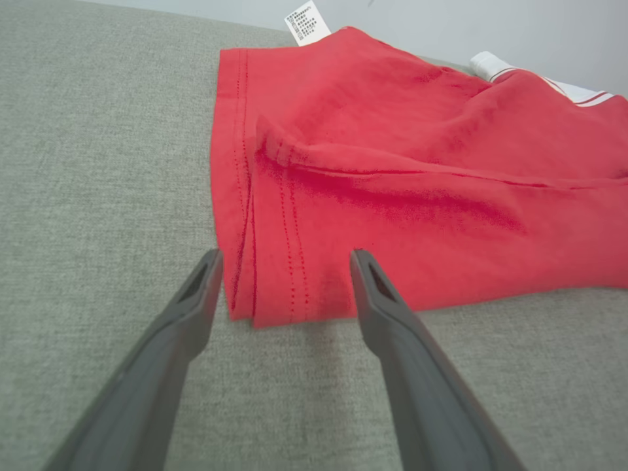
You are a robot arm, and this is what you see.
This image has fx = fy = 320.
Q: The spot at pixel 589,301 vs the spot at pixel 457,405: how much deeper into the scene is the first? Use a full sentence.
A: Relative to the spot at pixel 457,405, the spot at pixel 589,301 is further back by 10.4 centimeters.
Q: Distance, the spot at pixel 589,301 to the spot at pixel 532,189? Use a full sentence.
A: The distance separating the spot at pixel 589,301 and the spot at pixel 532,189 is roughly 6.1 centimeters.
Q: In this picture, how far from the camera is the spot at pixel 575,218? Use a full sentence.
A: From the lens, the spot at pixel 575,218 is about 17.4 centimeters away.
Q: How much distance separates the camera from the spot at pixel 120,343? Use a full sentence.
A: The distance between the camera and the spot at pixel 120,343 comes out to 9.8 centimeters.
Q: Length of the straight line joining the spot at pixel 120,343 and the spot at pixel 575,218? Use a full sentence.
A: Going straight from the spot at pixel 120,343 to the spot at pixel 575,218 covers 21.7 centimeters.
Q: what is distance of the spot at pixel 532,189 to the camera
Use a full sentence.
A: The range from the camera to the spot at pixel 532,189 is 17.8 centimeters.
